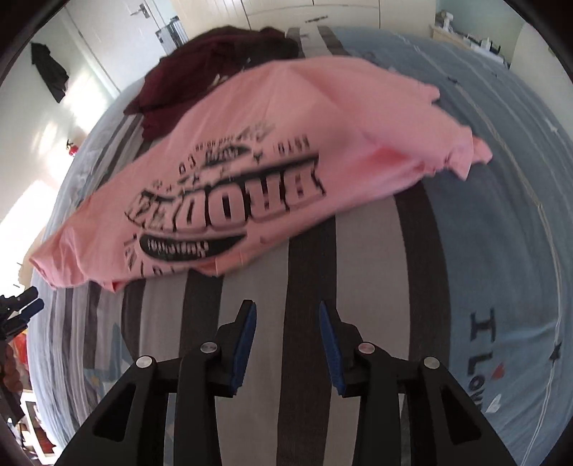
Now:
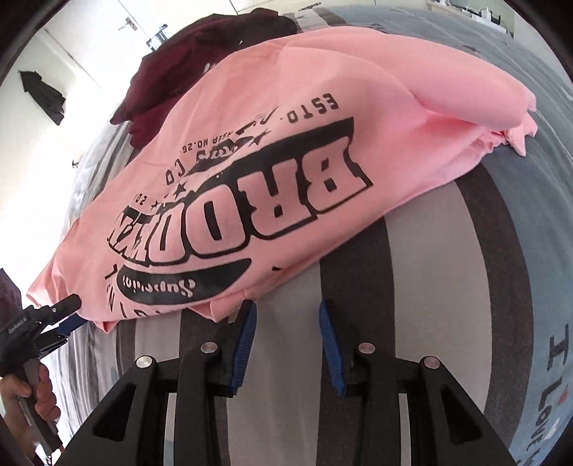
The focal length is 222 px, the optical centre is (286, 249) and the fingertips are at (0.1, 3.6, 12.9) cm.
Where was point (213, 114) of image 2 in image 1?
[220, 122]
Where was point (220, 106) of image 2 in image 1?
[227, 116]
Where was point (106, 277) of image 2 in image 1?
[125, 243]
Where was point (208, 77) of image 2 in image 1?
[219, 92]
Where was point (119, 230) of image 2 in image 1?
[138, 207]
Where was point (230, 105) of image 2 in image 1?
[235, 115]
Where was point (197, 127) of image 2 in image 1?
[208, 132]
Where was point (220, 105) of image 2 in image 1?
[227, 115]
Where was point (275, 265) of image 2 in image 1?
[262, 239]
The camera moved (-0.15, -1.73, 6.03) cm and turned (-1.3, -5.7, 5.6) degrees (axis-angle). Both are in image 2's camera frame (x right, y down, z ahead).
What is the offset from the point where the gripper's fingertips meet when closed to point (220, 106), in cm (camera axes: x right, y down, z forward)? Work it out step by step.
Same point in image 1: (227, 116)
Lens distortion: too large to triangulate
Depth by eye ≈ 18.3 cm
Right of the camera ≈ -6.7 cm
Down from the camera ≈ -14.5 cm
From the fingertips = (right, down, depth) − fingertips = (-6.7, -14.5, 18.3) − (0.1, 3.6, 12.9) = (-6.8, -18.1, 5.4) cm
Would closing now pinch that exact spot? no
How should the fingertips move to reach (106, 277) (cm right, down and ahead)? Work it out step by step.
Same point in image 1: (125, 243)
Lens distortion: too large to triangulate
Depth by eye ≈ 15.7 cm
Right of the camera ≈ -17.0 cm
Down from the camera ≈ 2.6 cm
From the fingertips = (right, down, depth) − fingertips = (-17.0, 2.6, 15.7) − (0.1, 3.6, 12.9) = (-17.1, -1.0, 2.8) cm
Would closing now pinch that exact spot? no
